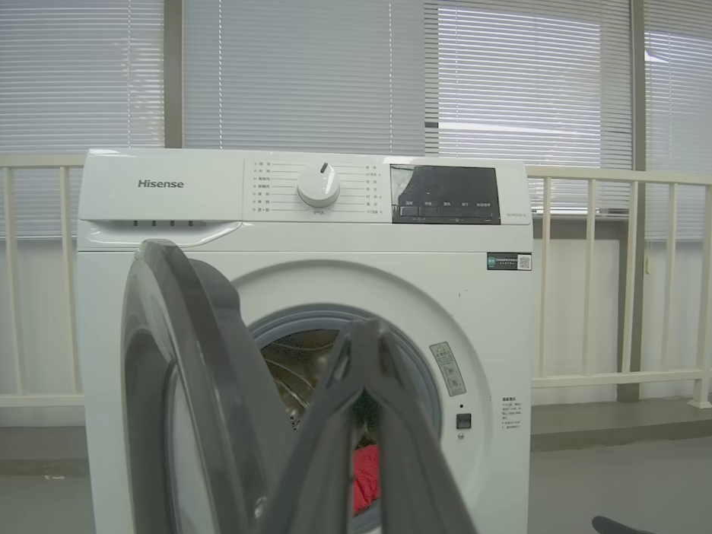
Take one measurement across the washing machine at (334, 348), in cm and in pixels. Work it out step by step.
Real span ≈ 57.3 cm
Endpoints: (78, 348), (530, 348)
Span in pixels = 530 − 78 = 452 px
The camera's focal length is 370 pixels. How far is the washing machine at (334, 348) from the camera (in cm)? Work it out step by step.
Distance from the camera = focal length × real span ÷ span in pixels = 370 × 57.3 ÷ 452 = 46.9 cm
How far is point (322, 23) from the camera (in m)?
1.357
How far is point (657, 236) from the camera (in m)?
1.521
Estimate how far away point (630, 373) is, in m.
1.524
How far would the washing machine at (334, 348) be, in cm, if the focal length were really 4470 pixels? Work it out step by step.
Distance from the camera = focal length × real span ÷ span in pixels = 4470 × 57.3 ÷ 452 = 566.7 cm
